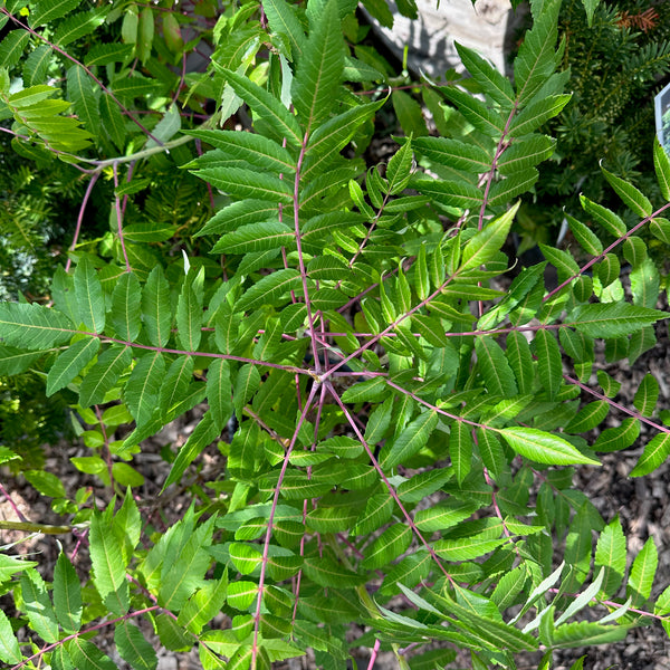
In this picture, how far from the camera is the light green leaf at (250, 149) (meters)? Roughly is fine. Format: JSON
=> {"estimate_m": 0.53}
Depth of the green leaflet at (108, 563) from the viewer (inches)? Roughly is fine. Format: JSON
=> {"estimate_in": 24}
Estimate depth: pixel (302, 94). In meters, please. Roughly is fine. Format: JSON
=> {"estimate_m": 0.50}
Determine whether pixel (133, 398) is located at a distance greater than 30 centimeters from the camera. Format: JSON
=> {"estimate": true}
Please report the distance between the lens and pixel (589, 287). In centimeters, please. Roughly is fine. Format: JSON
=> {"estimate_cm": 64}
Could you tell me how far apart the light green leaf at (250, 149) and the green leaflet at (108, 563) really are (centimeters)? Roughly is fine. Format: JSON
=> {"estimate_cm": 29}
